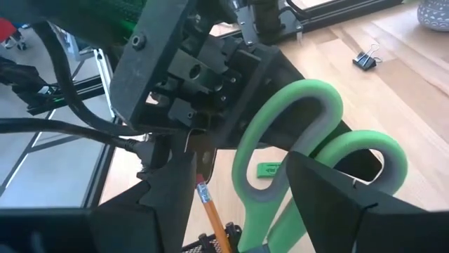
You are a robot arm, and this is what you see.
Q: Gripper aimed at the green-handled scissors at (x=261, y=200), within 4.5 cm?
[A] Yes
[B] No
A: A
